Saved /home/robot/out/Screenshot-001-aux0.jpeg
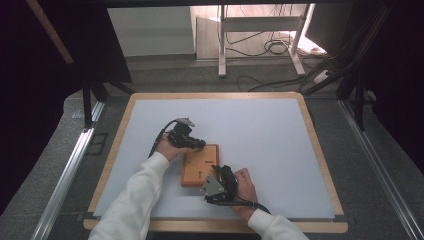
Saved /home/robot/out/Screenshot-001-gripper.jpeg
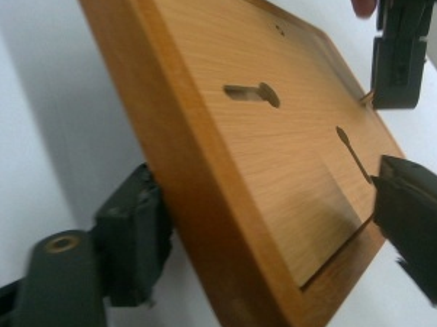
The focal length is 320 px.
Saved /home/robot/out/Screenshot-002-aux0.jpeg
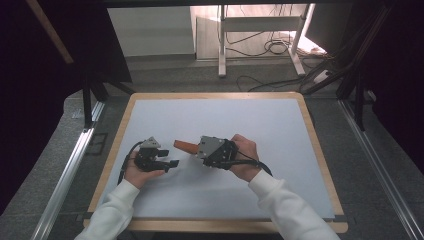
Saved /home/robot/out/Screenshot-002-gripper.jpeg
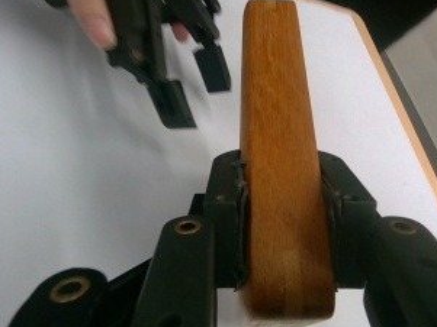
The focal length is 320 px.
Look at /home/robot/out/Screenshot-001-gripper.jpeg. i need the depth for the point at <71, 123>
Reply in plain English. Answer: About 120 mm from the camera.
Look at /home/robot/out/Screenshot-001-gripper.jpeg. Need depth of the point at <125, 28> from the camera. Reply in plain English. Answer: Somewhere near 72 mm.
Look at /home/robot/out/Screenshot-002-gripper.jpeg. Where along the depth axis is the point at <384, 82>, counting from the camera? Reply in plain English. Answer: About 462 mm.
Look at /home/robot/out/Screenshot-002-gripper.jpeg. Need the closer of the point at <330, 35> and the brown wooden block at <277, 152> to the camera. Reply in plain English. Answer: The brown wooden block at <277, 152> sits closer.
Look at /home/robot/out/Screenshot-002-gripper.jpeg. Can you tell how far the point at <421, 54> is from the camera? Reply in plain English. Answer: The depth is 1610 mm.
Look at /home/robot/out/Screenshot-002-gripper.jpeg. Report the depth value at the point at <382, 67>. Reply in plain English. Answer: I'd estimate 484 mm.
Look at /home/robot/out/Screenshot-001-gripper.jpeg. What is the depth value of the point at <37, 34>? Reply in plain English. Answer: 129 mm, roughly.
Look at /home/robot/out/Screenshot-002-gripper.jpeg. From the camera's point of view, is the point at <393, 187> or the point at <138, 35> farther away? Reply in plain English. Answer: Probably the point at <393, 187>.
